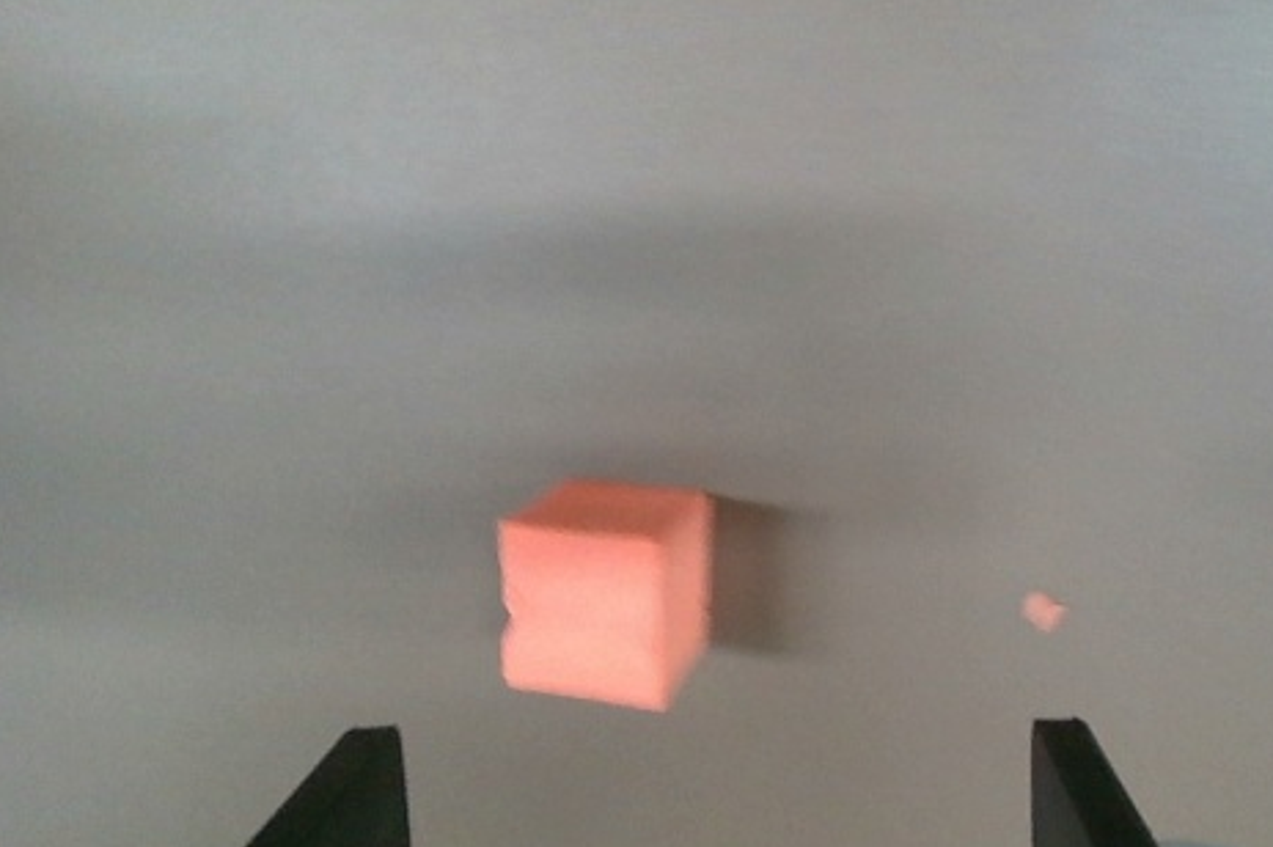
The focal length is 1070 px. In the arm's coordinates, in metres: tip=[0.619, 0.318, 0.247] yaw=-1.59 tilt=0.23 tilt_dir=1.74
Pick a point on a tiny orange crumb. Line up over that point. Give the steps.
Tiny orange crumb: at (1040, 617)
Going straight down, the gripper lands at: (901, 407)
Offset right in the image ≈ 0.053 m
Offset up in the image ≈ -0.080 m
Image right, in the arm's axes = (cos(yaw), sin(yaw)) = (cos(-1.59), sin(-1.59)) = (-0.019, -1.000)
Image up, in the arm's axes = (-sin(yaw), cos(yaw)) = (1.000, -0.019)
Move = offset right * image right + offset up * image up = 0.053 * (-0.019, -1.000) + (-0.080) * (1.000, -0.019) = (-0.081, -0.051) m
New position = tip + move = (0.619, 0.318) + (-0.081, -0.051) = (0.538, 0.267) m
Length of the move = sqrt((-0.081)^2 + (-0.051)^2) = 0.096 m
Lined up before moving (within 0.02 m)? 0.096 >= 0.02, so no
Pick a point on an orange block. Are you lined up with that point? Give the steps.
Orange block: at (609, 595)
Going straight down, the gripper lands at: (901, 407)
Offset right in the image ≈ -0.093 m
Offset up in the image ≈ -0.055 m
Image right, in the arm's axes = (cos(yaw), sin(yaw)) = (cos(-1.59), sin(-1.59)) = (-0.019, -1.000)
Image up, in the arm's axes = (-sin(yaw), cos(yaw)) = (1.000, -0.019)
Move = offset right * image right + offset up * image up = -0.093 * (-0.019, -1.000) + (-0.055) * (1.000, -0.019) = (-0.053, 0.094) m
New position = tip + move = (0.619, 0.318) + (-0.053, 0.094) = (0.566, 0.412) m
Length of the move = sqrt((-0.053)^2 + 0.094^2) = 0.108 m
Lined up (within 0.02 m)? 0.108 >= 0.02, so no
